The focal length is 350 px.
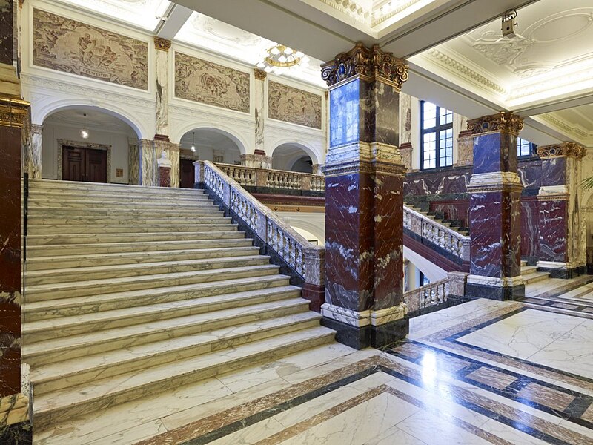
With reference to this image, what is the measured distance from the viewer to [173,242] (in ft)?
20.7

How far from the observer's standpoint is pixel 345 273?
450cm

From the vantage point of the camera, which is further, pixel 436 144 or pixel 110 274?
pixel 436 144

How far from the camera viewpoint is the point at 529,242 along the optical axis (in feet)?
34.1

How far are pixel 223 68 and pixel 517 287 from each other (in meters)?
12.7

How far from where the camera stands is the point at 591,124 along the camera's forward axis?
358 inches

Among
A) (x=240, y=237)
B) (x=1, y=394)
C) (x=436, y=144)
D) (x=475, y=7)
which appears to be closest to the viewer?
(x=1, y=394)

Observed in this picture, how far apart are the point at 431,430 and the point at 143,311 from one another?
331 cm

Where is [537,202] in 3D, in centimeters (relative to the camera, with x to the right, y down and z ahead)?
(721, -59, 1038)

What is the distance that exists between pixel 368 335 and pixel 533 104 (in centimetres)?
557

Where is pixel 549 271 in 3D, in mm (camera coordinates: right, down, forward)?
(7086, 1359, 9695)

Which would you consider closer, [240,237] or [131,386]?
[131,386]

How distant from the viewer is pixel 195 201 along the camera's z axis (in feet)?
28.7

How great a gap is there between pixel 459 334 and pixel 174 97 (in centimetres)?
1231

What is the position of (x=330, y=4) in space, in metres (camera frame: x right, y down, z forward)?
(0.37, -2.31, 3.67)

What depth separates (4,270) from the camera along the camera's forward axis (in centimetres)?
234

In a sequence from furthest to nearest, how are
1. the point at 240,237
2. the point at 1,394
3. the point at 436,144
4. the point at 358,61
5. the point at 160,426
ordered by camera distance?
the point at 436,144 → the point at 240,237 → the point at 358,61 → the point at 160,426 → the point at 1,394

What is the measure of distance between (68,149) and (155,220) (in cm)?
1070

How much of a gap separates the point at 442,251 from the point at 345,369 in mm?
6343

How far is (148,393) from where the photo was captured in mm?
3223

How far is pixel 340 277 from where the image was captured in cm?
458

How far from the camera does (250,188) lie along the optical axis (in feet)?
33.5

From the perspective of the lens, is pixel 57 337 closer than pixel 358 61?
Yes
